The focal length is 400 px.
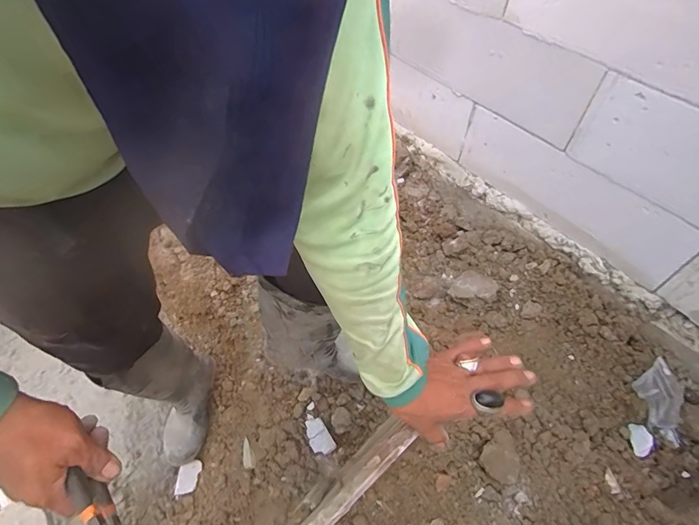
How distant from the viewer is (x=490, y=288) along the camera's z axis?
1.008m

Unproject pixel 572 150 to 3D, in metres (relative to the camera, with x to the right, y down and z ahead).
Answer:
(0.504, -0.253, 0.903)

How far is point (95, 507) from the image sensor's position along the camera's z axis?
36.4cm

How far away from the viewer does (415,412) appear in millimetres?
459

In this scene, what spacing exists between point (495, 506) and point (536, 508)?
0.087m

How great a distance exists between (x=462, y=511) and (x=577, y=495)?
256 millimetres

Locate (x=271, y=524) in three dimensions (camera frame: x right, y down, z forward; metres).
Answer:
(-0.162, 0.546, 0.834)

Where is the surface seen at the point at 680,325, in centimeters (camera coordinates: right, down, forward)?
(75.8, 14.3, 91.4)

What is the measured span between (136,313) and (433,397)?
0.501 m

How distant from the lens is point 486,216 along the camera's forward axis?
1.170 m

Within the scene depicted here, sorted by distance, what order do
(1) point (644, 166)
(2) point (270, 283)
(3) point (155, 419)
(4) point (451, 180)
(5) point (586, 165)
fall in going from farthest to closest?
(4) point (451, 180), (3) point (155, 419), (5) point (586, 165), (1) point (644, 166), (2) point (270, 283)

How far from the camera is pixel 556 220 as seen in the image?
102.9 centimetres

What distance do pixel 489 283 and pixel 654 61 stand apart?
0.546m

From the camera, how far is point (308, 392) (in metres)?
0.926

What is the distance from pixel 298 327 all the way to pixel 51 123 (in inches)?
18.97

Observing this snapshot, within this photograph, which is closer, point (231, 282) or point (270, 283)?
point (270, 283)

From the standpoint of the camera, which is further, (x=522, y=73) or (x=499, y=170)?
(x=499, y=170)

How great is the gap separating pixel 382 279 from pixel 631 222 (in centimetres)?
80.6

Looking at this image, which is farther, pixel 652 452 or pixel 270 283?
pixel 652 452

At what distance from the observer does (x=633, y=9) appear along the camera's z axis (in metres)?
0.684

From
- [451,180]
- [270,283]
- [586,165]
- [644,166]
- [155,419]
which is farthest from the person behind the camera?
[451,180]

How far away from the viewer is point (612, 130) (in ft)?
2.676

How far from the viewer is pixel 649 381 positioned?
3.028ft
